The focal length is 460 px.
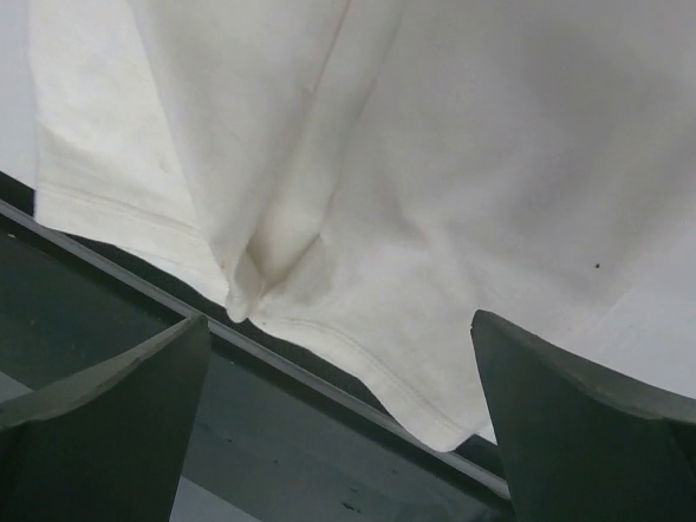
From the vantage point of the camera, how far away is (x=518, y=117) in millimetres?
154

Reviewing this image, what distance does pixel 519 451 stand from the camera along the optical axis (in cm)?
11.2

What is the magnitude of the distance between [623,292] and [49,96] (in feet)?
0.818

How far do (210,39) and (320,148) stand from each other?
5.5cm

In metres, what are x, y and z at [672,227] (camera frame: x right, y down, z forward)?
(0.112, -0.012, 0.158)

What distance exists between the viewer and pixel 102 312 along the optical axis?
257 mm

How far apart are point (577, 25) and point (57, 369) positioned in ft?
1.099

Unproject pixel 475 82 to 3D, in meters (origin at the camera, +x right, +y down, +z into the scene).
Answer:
(0.042, -0.059, 0.152)

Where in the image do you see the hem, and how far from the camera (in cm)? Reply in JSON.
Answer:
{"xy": [340, 346], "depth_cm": 21.7}

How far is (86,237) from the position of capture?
22.3 centimetres

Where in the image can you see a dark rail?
(201,429)

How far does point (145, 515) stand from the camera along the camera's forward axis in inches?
3.93

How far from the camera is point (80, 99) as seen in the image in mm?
195

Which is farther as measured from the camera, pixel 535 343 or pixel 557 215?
pixel 557 215

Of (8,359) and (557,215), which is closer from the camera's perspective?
(557,215)

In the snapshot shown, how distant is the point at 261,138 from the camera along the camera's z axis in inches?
6.97

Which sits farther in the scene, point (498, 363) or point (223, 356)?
point (223, 356)

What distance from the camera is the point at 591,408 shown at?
7.8 centimetres

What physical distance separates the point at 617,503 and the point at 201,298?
0.203 meters
